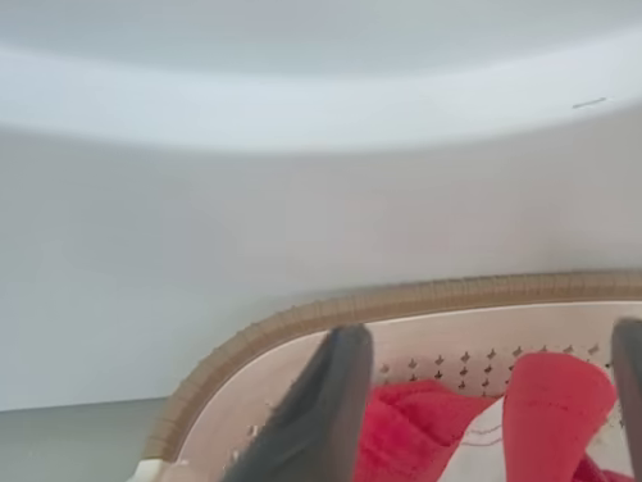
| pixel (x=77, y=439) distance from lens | 40cm. |
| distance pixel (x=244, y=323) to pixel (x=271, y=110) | 14cm. |
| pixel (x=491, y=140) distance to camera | 19cm. |
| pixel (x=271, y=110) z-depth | 20cm. |
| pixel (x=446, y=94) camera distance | 19cm. |
